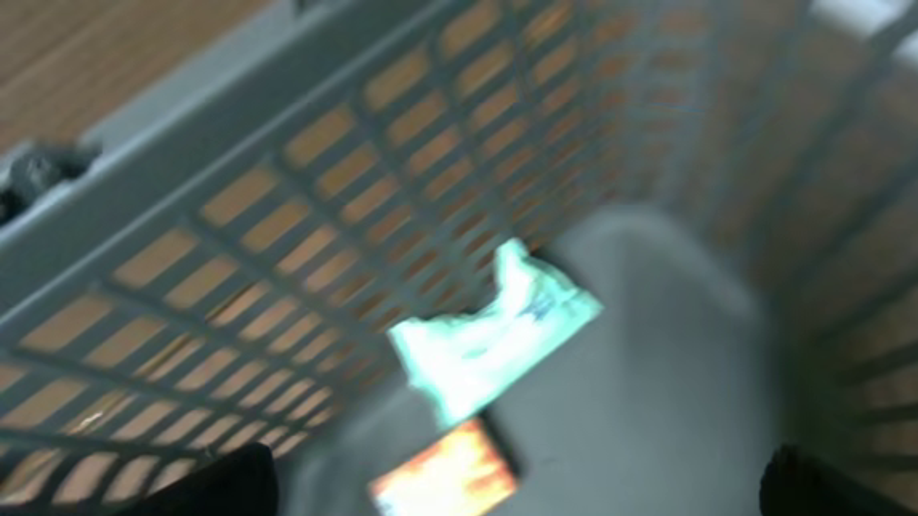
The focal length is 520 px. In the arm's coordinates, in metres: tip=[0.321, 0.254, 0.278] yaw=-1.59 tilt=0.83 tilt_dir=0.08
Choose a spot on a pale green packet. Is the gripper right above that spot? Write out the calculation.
Pale green packet: pixel (468, 353)
Spot straight below the gripper: (557, 485)
Error right in the image ≈ -0.055 m
Error up in the image ≈ 0.078 m
Image right, in the arm's axes = (cos(yaw), sin(yaw)) = (cos(-1.59), sin(-1.59)) = (-0.019, -1.000)
Image up, in the arm's axes = (-sin(yaw), cos(yaw)) = (1.000, -0.019)
Move = error right × image right + error up × image up = -0.055 × (-0.019, -1.000) + 0.078 × (1.000, -0.019) = (0.079, 0.054) m
Target = tip + move = (0.321, 0.254) + (0.079, 0.054) = (0.400, 0.308) m
Length of the move = √(0.079² + 0.054²) = 0.096 m
Lined up (within 0.02 m)? 0.096 ≥ 0.02, so no
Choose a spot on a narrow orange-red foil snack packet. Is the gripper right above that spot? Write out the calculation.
Narrow orange-red foil snack packet: pixel (454, 481)
Spot straight below the gripper: (557, 485)
Error right in the image ≈ -0.062 m
Error up in the image ≈ 0.002 m
Image right, in the arm's axes = (cos(yaw), sin(yaw)) = (cos(-1.59), sin(-1.59)) = (-0.019, -1.000)
Image up, in the arm's axes = (-sin(yaw), cos(yaw)) = (1.000, -0.019)
Move = error right × image right + error up × image up = -0.062 × (-0.019, -1.000) + 0.002 × (1.000, -0.019) = (0.003, 0.062) m
Target = tip + move = (0.321, 0.254) + (0.003, 0.062) = (0.324, 0.316) m
Length of the move = √(0.003² + 0.062²) = 0.062 m
Lined up (within 0.02 m)? 0.062 ≥ 0.02, so no
